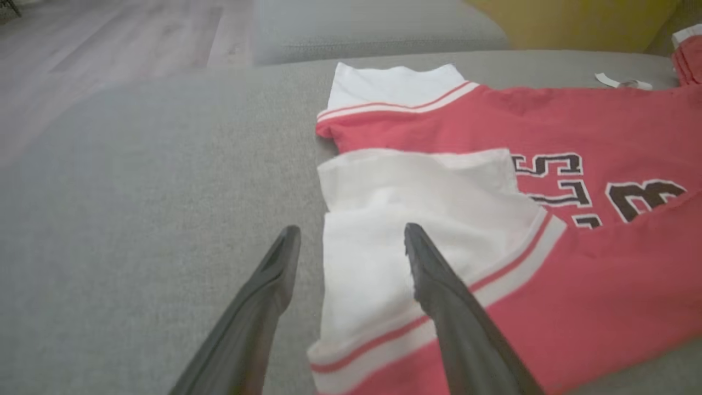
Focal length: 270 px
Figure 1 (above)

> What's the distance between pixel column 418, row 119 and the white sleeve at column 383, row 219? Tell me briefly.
It's about 12.3 cm.
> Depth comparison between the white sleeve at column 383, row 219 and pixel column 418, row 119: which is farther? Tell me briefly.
Pixel column 418, row 119, by depth.
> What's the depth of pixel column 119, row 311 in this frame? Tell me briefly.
About 13.6 cm.
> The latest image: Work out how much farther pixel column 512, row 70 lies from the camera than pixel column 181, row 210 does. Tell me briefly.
The gap is 14.3 cm.
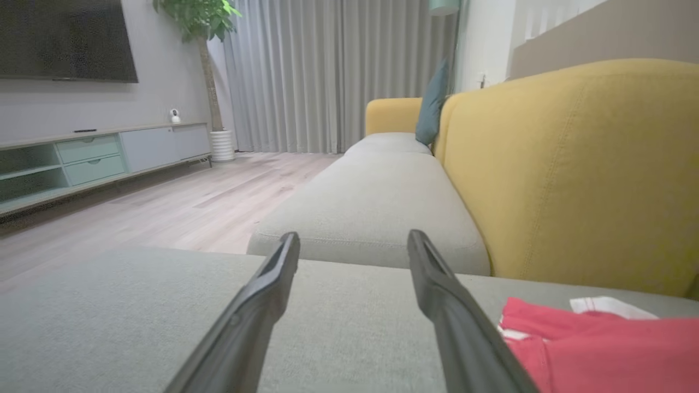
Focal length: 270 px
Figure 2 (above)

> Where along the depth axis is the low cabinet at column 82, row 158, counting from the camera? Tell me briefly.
The camera is 176.9 cm from the low cabinet at column 82, row 158.
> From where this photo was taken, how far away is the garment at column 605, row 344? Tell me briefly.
The garment at column 605, row 344 sits about 18.1 cm away.
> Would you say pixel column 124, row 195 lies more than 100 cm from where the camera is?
Yes.
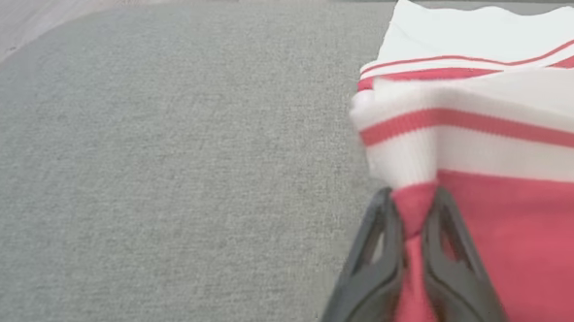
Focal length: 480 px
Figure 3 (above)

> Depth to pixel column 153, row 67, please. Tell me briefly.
Depth: 31.5 cm.
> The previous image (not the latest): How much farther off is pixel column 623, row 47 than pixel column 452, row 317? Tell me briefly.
It's 56.7 cm farther away.
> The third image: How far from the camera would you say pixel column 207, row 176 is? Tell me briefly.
Pixel column 207, row 176 sits about 22.9 cm away.
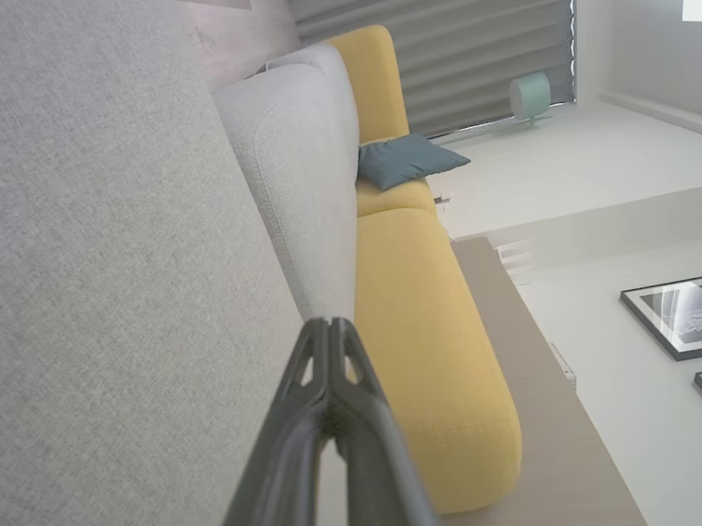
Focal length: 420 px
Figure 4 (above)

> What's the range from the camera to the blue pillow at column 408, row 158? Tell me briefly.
198.5 cm or so.
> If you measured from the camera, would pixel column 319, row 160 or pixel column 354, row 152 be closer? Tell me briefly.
Pixel column 319, row 160 is closest.
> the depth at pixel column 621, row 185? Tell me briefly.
The depth is 215.0 cm.
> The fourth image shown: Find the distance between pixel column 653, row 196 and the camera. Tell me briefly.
Approximately 198.4 cm.
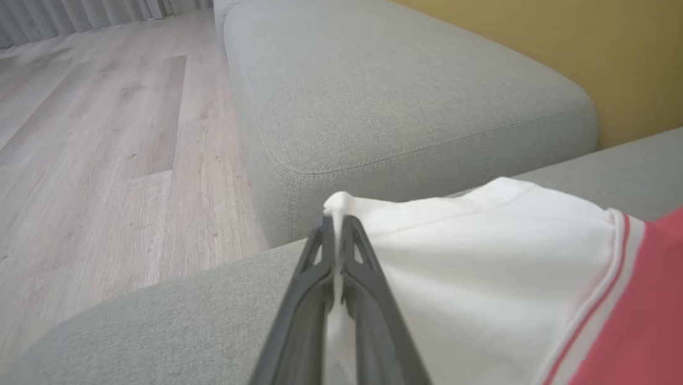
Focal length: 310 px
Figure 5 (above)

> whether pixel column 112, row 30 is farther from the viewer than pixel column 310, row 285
Yes.
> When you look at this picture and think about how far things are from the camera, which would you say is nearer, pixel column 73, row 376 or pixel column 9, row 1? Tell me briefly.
Closer: pixel column 73, row 376
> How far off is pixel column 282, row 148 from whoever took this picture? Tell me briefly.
Maybe 41.7 cm.
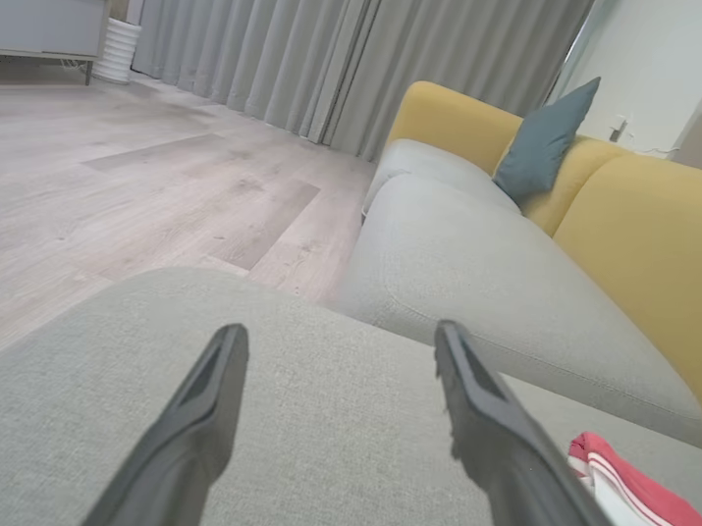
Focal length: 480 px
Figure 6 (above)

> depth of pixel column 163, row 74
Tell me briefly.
Close to 377.1 cm.
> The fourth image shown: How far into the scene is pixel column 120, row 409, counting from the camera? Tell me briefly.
Roughly 17.9 cm.
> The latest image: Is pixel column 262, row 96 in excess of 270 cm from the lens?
Yes.
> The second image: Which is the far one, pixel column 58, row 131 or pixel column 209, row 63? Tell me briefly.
It's pixel column 209, row 63.
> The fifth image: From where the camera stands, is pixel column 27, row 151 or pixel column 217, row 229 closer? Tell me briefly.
Pixel column 217, row 229 is the nearer one.
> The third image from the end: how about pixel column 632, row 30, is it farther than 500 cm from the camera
No.
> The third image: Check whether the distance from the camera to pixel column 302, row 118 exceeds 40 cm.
No.
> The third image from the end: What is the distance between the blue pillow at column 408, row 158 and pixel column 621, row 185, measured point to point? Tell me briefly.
Estimated: 109.5 cm.
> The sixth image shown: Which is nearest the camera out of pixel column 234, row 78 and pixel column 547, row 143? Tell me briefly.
Pixel column 547, row 143 sits closer.
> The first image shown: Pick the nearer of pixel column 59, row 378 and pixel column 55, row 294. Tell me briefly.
The nearer one is pixel column 59, row 378.
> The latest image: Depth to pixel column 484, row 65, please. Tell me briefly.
The depth is 354.9 cm.
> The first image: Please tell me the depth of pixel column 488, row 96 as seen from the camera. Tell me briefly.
Around 24.7 cm.
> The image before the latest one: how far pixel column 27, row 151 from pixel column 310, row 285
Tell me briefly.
About 161.9 cm, straight-line.
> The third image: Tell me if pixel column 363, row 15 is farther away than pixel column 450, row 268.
Yes.
